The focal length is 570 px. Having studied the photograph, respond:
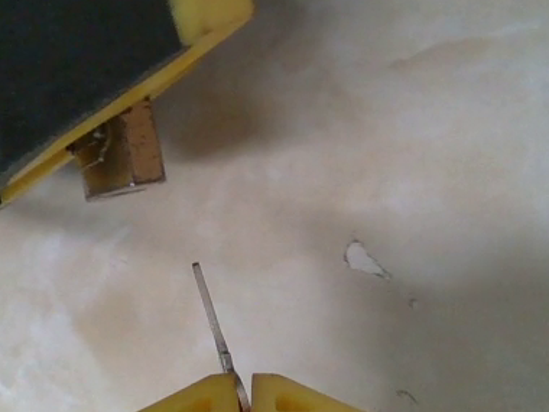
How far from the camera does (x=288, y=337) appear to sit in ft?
0.418

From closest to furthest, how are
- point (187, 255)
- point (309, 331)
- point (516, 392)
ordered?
point (516, 392) → point (309, 331) → point (187, 255)

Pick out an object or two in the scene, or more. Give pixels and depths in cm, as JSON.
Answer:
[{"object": "tiny brass padlock", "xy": [124, 149], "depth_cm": 11.2}, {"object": "key", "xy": [213, 317], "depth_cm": 13.8}]

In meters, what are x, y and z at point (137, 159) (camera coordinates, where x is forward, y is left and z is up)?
(0.112, 0.027, 0.009)

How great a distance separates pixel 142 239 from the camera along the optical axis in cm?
16.0

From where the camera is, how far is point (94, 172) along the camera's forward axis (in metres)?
0.120

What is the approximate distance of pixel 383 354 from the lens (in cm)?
11.5

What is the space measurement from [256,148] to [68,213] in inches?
2.93

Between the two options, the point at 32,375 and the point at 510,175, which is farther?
the point at 32,375

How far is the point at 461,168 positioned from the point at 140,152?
0.064 metres

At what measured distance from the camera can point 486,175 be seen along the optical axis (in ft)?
0.370

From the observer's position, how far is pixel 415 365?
0.365ft

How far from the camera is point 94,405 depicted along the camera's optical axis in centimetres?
15.4

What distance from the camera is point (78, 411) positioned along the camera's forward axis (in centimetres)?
15.7

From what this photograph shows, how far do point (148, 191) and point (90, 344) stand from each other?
47mm

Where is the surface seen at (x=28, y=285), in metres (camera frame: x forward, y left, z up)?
(0.185, 0.082, -0.027)

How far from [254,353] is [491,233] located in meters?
0.058

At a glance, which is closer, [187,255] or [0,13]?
[0,13]
